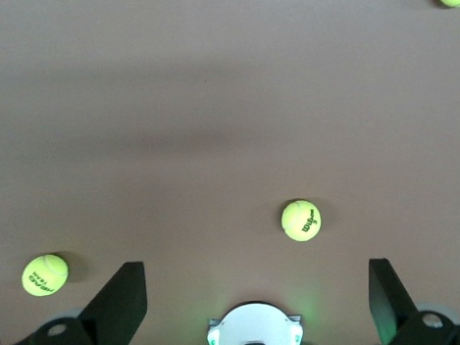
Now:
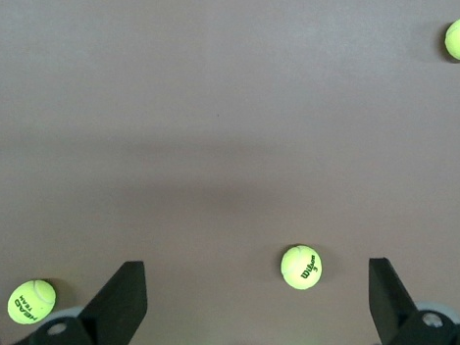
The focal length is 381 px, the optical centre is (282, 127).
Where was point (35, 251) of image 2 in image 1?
[39, 228]
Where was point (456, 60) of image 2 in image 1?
[447, 6]
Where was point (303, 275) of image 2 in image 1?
[304, 229]
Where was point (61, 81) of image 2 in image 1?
[34, 58]
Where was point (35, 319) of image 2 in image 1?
[52, 291]
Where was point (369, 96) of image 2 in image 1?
[359, 49]
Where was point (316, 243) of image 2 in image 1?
[314, 196]
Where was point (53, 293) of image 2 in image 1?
[64, 265]
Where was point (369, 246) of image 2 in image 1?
[364, 194]
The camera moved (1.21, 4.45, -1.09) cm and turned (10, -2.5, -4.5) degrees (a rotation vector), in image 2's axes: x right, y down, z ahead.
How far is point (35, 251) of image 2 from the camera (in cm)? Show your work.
In image 1: (39, 228)
Lens distortion: small
Without the rotation = (39, 228) rotated by (-10, 2.5, 4.5) degrees = (38, 279)
Shift in y = 279 - 251 = 28 px
Pixels from centre = 279 - 127 = 152 px
Depth = (focal length * move down - pixels from centre * move ahead) / shift = (381 * 4.45 - 152 * (-1.09)) / 28 = (1695.45 - (-165.68)) / 28 = 1861.13 / 28 = 66.5 cm
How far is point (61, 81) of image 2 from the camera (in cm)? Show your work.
In image 1: (34, 58)
Lens distortion: small
Without the rotation = (34, 58) rotated by (-10, 2.5, 4.5) degrees = (65, 108)
Shift in y = 108 - 81 = 27 px
Pixels from centre = 108 - 127 = -19 px
Depth = (focal length * move down - pixels from centre * move ahead) / shift = (381 * 4.45 - (-19) * (-1.09)) / 27 = (1695.45 - 20.71) / 27 = 1674.74 / 27 = 62.0 cm
